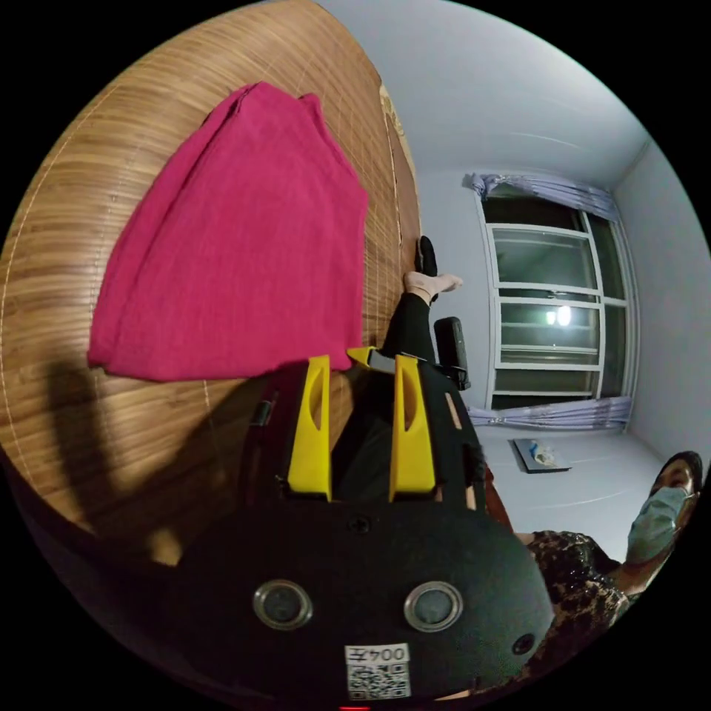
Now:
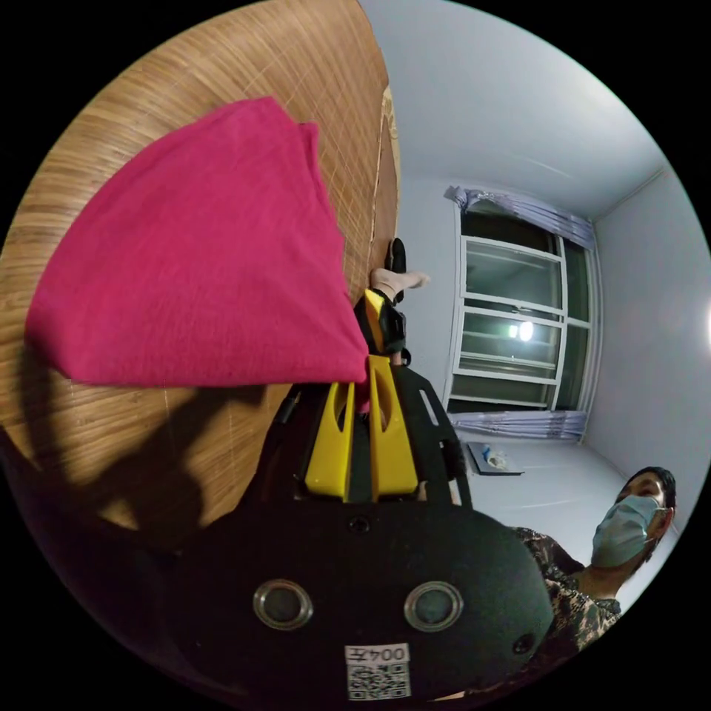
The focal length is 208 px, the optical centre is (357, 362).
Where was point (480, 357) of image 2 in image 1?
[521, 348]
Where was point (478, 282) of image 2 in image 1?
[510, 270]
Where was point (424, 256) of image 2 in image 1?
[453, 253]
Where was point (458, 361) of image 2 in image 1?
[499, 355]
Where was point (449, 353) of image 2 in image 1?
[489, 348]
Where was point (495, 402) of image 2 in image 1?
[540, 395]
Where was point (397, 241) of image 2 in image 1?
[424, 239]
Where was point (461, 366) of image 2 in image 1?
[503, 360]
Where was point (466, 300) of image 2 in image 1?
[501, 290]
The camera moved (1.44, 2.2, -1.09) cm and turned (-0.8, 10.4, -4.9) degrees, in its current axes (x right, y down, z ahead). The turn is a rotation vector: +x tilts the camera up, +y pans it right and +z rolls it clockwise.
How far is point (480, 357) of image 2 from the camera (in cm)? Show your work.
In image 1: (521, 348)
Lens distortion: too large to triangulate
Estimated depth ≈ 250.3 cm
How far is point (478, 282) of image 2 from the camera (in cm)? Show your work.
In image 1: (510, 270)
Lens distortion: too large to triangulate
Estimated depth ≈ 232.5 cm
